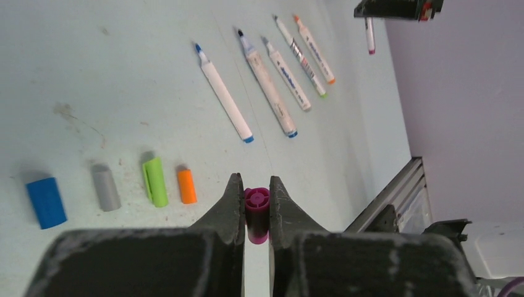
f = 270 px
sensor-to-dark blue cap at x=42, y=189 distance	16.8 cm
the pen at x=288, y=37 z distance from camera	34.5 cm
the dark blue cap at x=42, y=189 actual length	3.1 cm
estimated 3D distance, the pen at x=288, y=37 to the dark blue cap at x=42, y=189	30.0 cm
